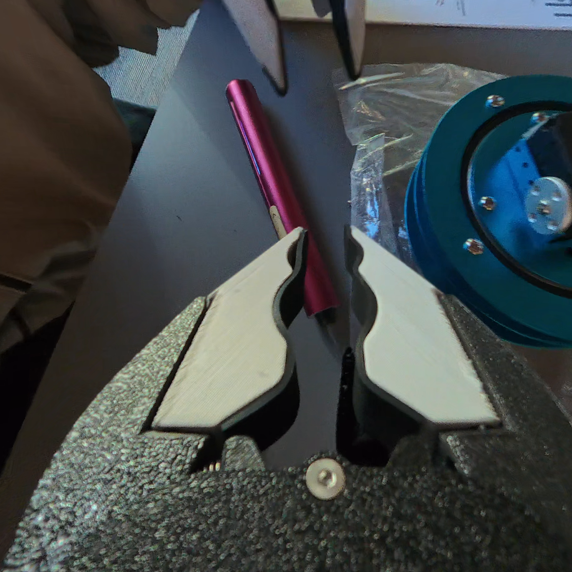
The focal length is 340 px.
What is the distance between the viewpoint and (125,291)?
0.21 meters

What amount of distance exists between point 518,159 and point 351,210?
101mm

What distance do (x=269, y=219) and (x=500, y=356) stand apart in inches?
6.37

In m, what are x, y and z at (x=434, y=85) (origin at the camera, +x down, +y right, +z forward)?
(-0.147, 0.110, 0.220)

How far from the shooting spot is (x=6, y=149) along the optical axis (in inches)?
11.08

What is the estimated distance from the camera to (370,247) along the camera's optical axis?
0.11m

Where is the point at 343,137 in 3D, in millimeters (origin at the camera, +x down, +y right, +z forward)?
(-103, 42, 219)

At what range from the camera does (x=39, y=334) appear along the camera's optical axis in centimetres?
37.7

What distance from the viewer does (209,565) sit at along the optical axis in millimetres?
47

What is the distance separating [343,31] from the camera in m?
0.16

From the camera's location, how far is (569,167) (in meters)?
0.10

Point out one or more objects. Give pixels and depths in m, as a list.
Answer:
- magenta metal screwdriver [272,176]: 0.198 m
- grey table [189,210]: 0.218 m

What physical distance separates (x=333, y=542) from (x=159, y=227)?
0.661ft

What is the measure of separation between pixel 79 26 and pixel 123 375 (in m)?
0.37

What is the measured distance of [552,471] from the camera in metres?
0.05
